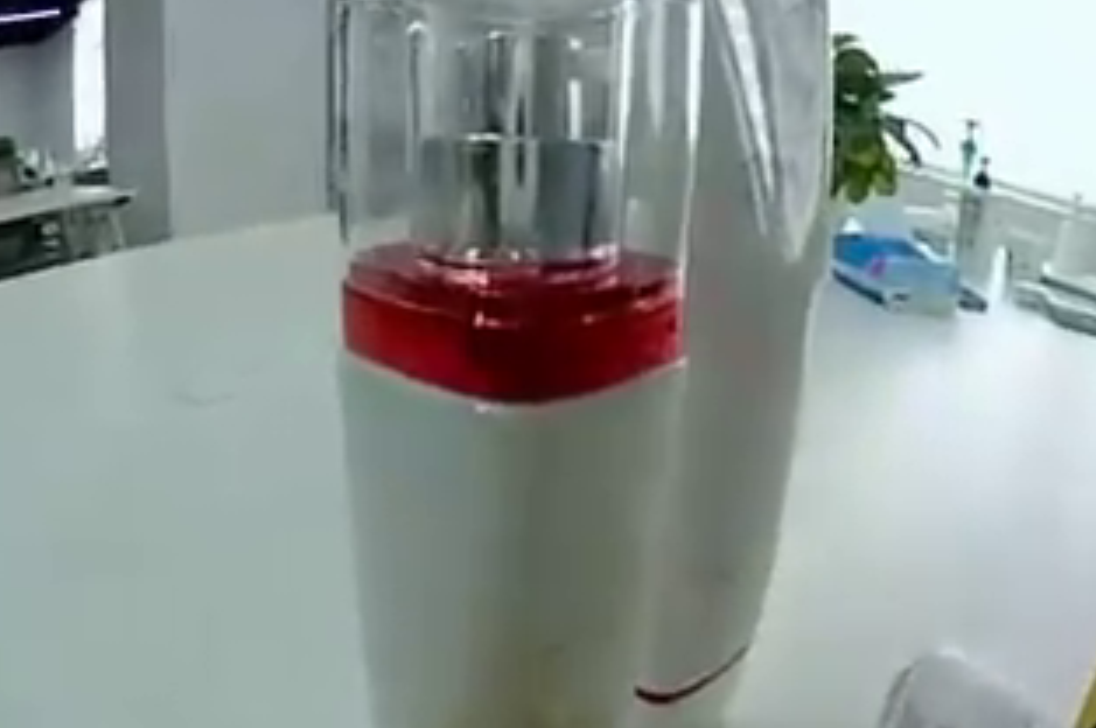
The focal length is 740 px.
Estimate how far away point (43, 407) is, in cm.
38.3
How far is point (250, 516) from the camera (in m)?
0.28
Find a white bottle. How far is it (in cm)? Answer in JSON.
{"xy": [509, 85], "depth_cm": 7.0}
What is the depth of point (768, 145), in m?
0.11
